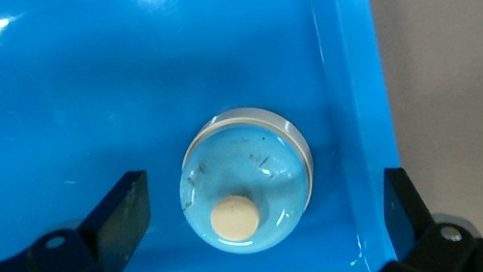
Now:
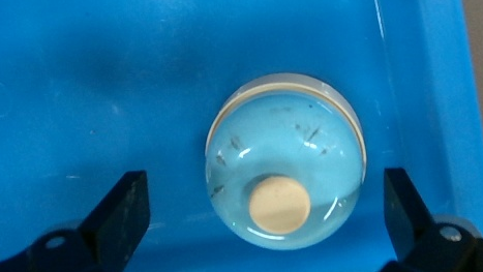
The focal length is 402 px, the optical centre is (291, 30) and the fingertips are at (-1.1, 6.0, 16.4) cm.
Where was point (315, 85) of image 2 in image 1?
[269, 118]
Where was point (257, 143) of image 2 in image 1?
[219, 169]
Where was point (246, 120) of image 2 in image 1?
[212, 149]
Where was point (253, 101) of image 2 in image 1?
[218, 133]
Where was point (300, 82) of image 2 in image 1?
[256, 116]
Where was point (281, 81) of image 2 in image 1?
[242, 115]
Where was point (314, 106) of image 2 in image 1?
[266, 137]
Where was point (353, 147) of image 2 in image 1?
[298, 170]
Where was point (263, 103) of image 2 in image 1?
[225, 135]
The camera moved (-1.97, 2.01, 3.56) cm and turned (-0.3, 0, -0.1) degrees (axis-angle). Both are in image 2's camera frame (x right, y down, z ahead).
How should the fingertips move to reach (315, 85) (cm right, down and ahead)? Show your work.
In image 1: (269, 118)
Lens distortion: small
Corrected for the turn = (269, 118) rotated by (0.3, 0, 0.1) degrees = (269, 116)
Shift in x = 269 - 315 = -46 px
Pixels from centre = 269 - 291 = -22 px
Depth = (focal length * move right - pixels from centre * move ahead) / shift = (402 * (-1.97) - (-22) * 3.56) / (-46) = (-791.94 - (-78.32)) / (-46) = -713.62 / (-46) = 15.5 cm
Right of the camera = (x - centre x) * depth / focal length = (315 - 291) * 15.5 / 402 = 0.9 cm
Down from the camera = (y - centre y) * depth / focal length = (85 - 30) * 15.5 / 402 = 2.1 cm
From the fingertips = (right, down, depth) - fingertips = (0.9, 2.1, 15.5) - (-1.1, 6.0, 16.4) = (2.0, -3.9, -0.9) cm
Between the fingers? no
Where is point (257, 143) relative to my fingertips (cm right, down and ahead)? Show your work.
In image 1: (219, 169)
Lens distortion: small
Corrected for the turn = (219, 169) rotated by (0.3, 0, 0.1) degrees = (219, 167)
Shift in x = 219 - 257 = -38 px
Pixels from centre = 219 - 291 = -72 px
Depth = (focal length * move right - pixels from centre * move ahead) / shift = (402 * (-1.97) - (-72) * 3.56) / (-38) = (-791.94 - (-256.32)) / (-38) = -535.62 / (-38) = 14.1 cm
Right of the camera = (x - centre x) * depth / focal length = (257 - 291) * 14.1 / 402 = -1.2 cm
Down from the camera = (y - centre y) * depth / focal length = (143 - 30) * 14.1 / 402 = 4.0 cm
From the fingertips = (right, down, depth) - fingertips = (-1.2, 4.0, 14.1) - (-1.1, 6.0, 16.4) = (-0.1, -2.0, -2.3) cm
Between the fingers? no
